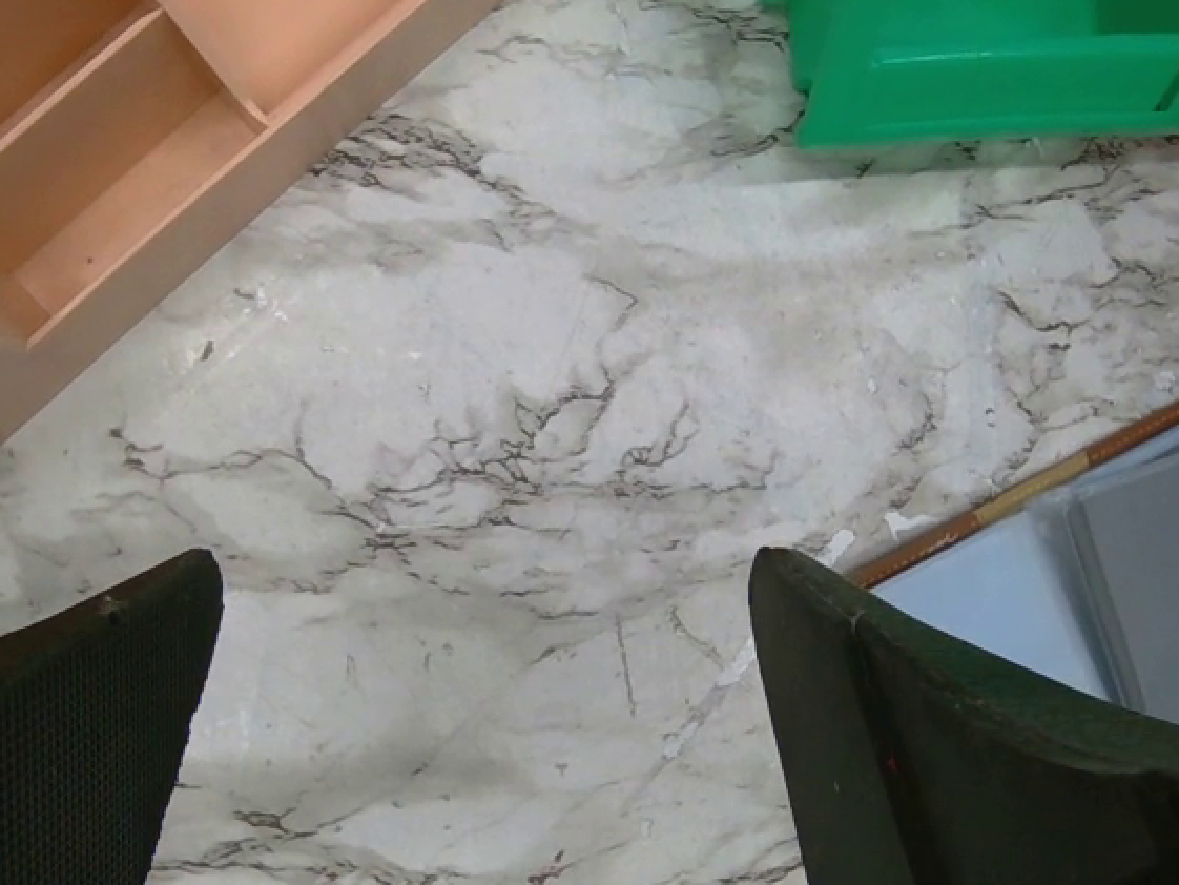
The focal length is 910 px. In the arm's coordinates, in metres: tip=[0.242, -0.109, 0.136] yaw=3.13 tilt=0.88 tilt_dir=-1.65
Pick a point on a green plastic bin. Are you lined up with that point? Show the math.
Green plastic bin: at (1135, 53)
Where the gripper would land if lowered straight down: (469, 516)
Offset right in the picture ≈ 0.176 m
Offset up in the picture ≈ 0.124 m
Picture right, in the arm's axes = (cos(yaw), sin(yaw)) = (cos(3.13), sin(3.13)) = (-1.000, 0.012)
Picture up, in the arm's axes = (-sin(yaw), cos(yaw)) = (-0.012, -1.000)
Move = offset right × picture right + offset up × picture up = 0.176 × (-1.000, 0.012) + 0.124 × (-0.012, -1.000) = (-0.177, -0.122) m
Goal = tip + move = (0.242, -0.109) + (-0.177, -0.122) = (0.065, -0.231) m
Length of the move = √((-0.177)² + (-0.122)²) = 0.215 m
Lined up (within 0.02 m)? 0.215 ≥ 0.02, so no
